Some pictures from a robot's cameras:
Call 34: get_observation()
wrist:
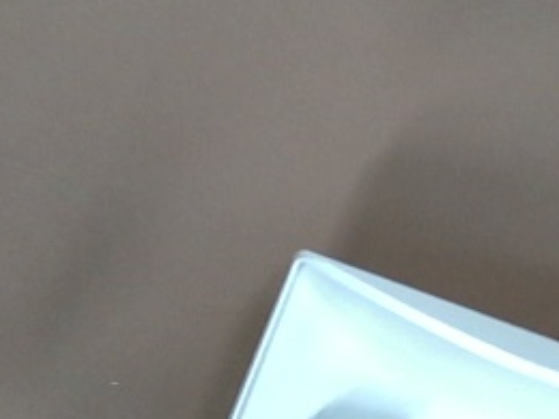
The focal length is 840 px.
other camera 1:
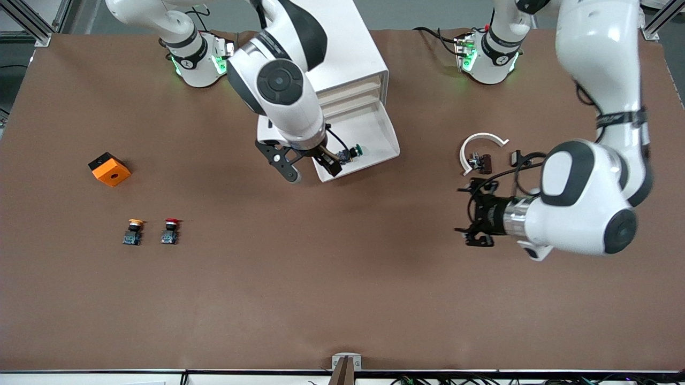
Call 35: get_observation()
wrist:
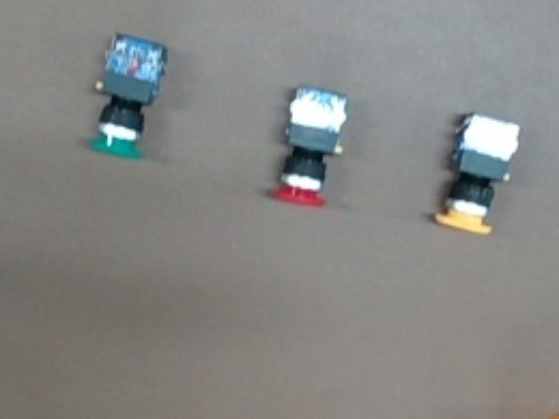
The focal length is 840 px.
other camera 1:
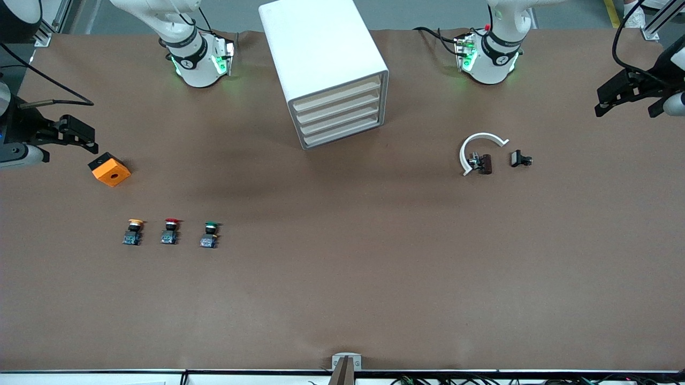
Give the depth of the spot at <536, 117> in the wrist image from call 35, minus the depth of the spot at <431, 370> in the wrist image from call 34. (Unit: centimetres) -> 23 centimetres.
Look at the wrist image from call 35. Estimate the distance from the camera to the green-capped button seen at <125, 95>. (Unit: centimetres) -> 55 centimetres.
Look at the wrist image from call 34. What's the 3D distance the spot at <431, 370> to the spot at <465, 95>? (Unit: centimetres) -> 14 centimetres.
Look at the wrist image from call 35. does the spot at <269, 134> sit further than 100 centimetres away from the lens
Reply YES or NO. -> NO.
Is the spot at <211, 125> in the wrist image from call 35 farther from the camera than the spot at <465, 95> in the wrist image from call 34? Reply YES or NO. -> YES.
